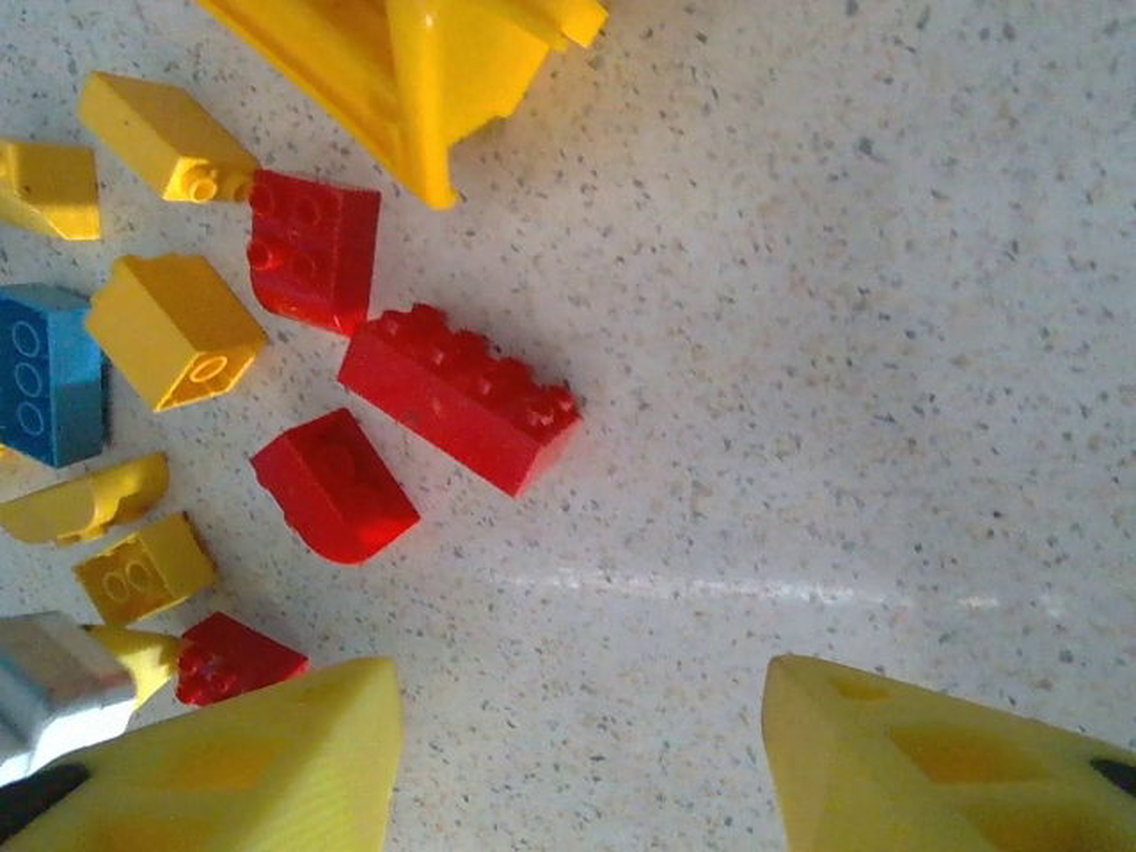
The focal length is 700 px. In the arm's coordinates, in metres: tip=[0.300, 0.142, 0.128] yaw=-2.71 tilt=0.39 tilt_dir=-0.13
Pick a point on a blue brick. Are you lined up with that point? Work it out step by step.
Blue brick: at (54, 416)
Spot straight below the gripper: (712, 453)
Gap right in the image ~ -0.240 m
Gap up in the image ~ 0.000 m
Image right, in the arm's axes = (cos(yaw), sin(yaw)) = (cos(-2.71), sin(-2.71)) = (-0.908, -0.418)
Image up, in the arm's axes = (-sin(yaw), cos(yaw)) = (0.418, -0.908)
Move = gap right * image right + gap up * image up = -0.240 * (-0.908, -0.418) + 0.000 * (0.418, -0.908) = (0.218, 0.100) m
Goal = tip + move = (0.300, 0.142) + (0.218, 0.100) = (0.518, 0.242) m
Length of the move = sqrt(0.218**2 + 0.100**2) = 0.240 m
Lined up (within 0.02 m)? 0.240 >= 0.02, so no
